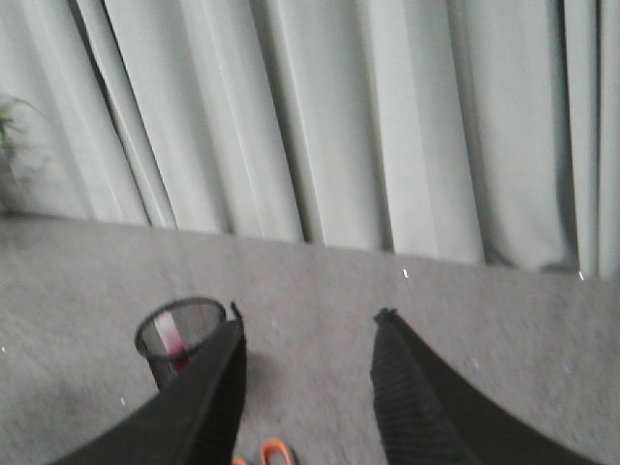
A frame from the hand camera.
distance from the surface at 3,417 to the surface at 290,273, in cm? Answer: 38.3cm.
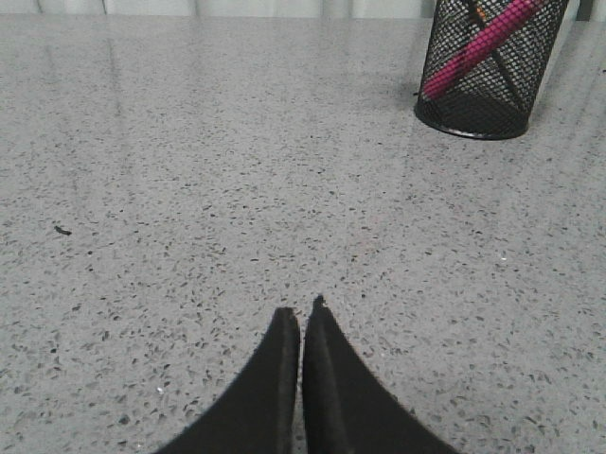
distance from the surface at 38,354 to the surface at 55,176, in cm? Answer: 12.5cm.
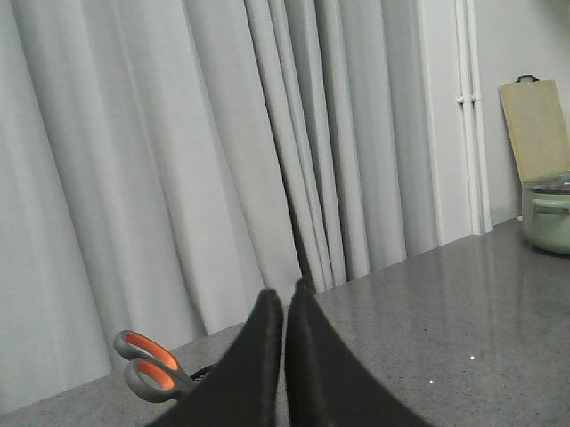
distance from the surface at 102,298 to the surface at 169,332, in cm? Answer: 12.1cm.
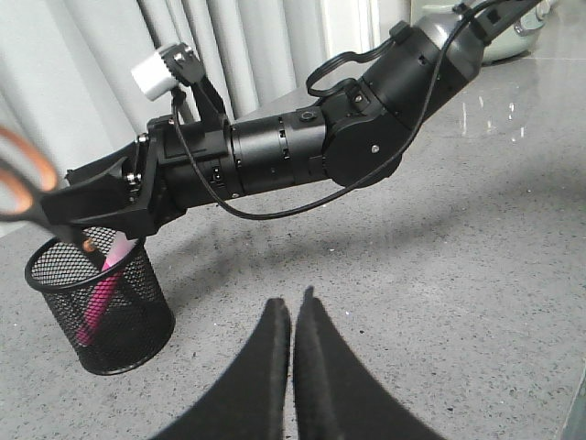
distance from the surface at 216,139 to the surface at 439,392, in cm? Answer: 22.6cm.
